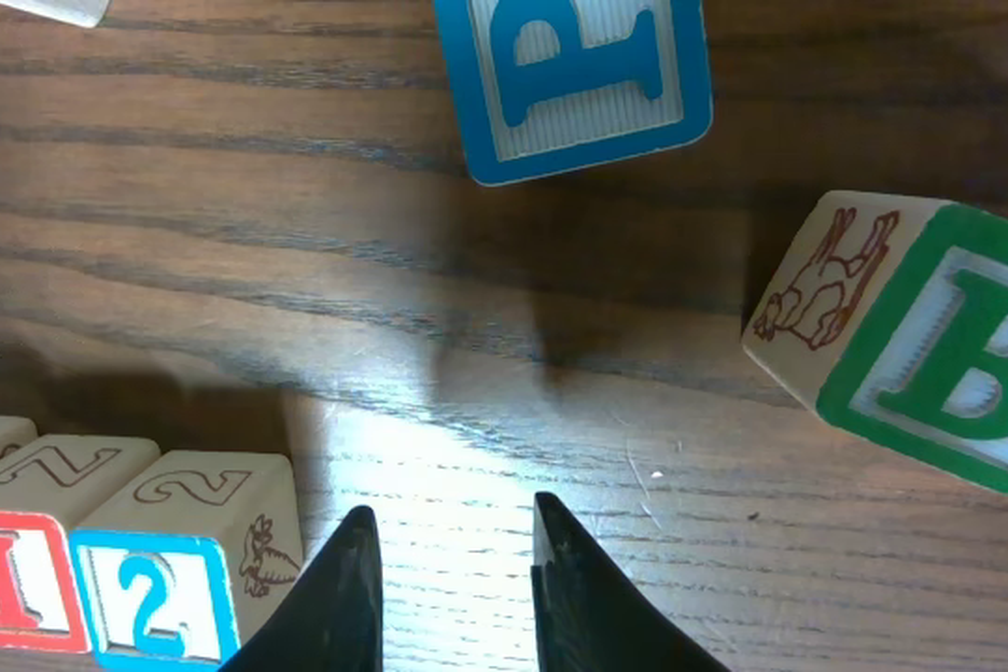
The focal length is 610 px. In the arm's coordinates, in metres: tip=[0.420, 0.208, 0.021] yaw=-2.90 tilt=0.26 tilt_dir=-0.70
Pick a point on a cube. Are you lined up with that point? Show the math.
Cube: at (893, 327)
Spot straight below the gripper: (458, 475)
Offset right in the image ~ 0.058 m
Offset up in the image ~ 0.039 m
Image right, in the arm's axes = (cos(yaw), sin(yaw)) = (cos(-2.90), sin(-2.90)) = (-0.971, -0.239)
Image up, in the arm's axes = (-sin(yaw), cos(yaw)) = (0.239, -0.971)
Move = offset right * image right + offset up * image up = 0.058 * (-0.971, -0.239) + 0.039 * (0.239, -0.971) = (-0.047, -0.052) m
New position = tip + move = (0.420, 0.208) + (-0.047, -0.052) = (0.373, 0.156) m
Length of the move = sqrt((-0.047)**2 + (-0.052)**2) = 0.070 m
Lined up (within 0.02 m)? 0.070 >= 0.02, so no
